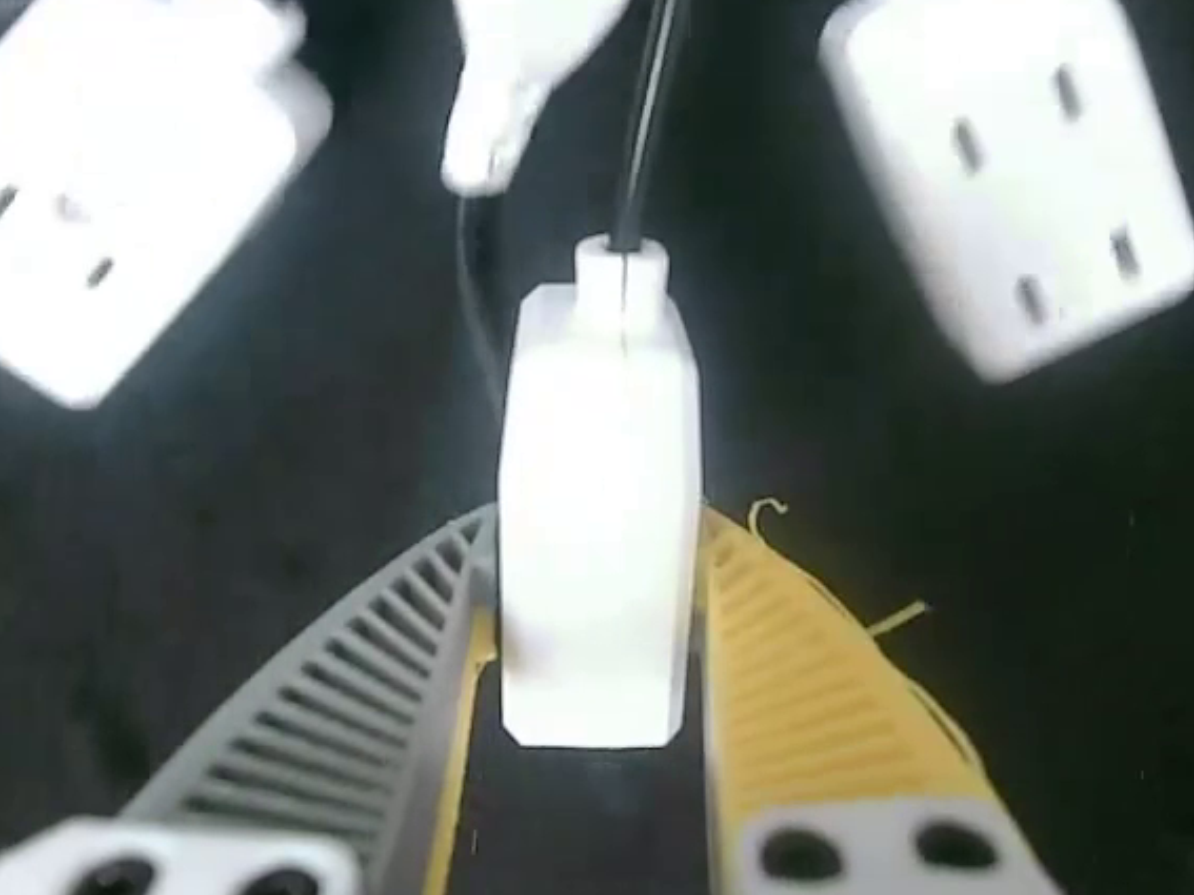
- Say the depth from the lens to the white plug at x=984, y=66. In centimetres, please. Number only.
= 10.2
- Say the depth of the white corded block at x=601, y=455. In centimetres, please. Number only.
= 11.1
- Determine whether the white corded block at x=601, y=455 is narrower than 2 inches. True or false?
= true
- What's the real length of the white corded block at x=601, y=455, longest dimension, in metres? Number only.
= 0.065
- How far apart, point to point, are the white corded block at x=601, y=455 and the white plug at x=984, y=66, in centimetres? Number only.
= 5.9
